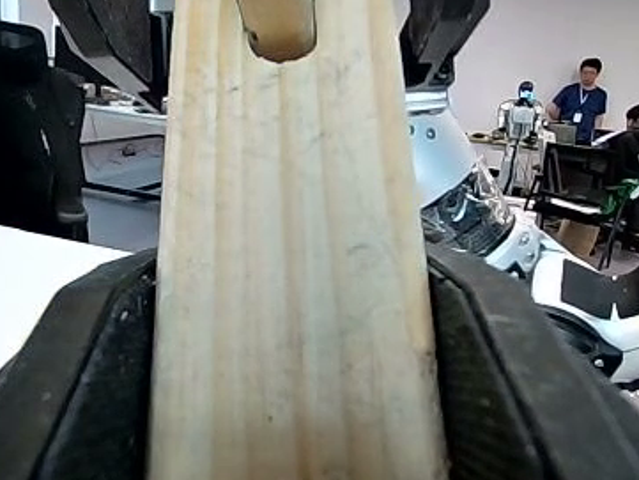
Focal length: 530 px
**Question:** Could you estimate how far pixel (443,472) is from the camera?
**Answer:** 6.8 cm

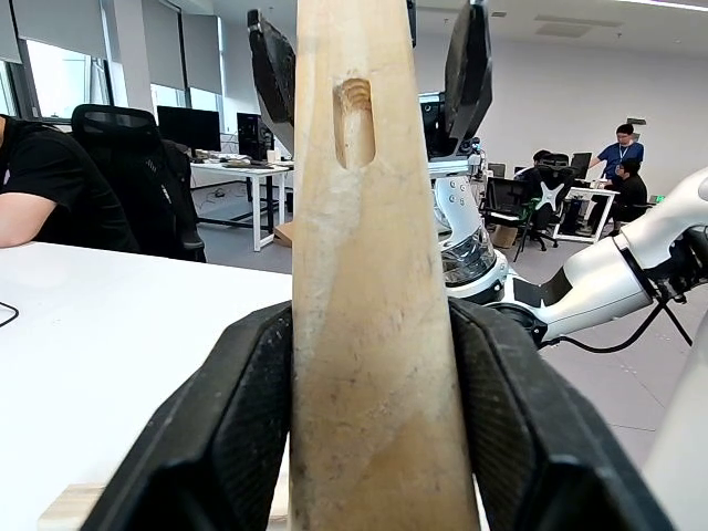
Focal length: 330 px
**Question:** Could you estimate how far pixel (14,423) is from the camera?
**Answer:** 35.1 cm

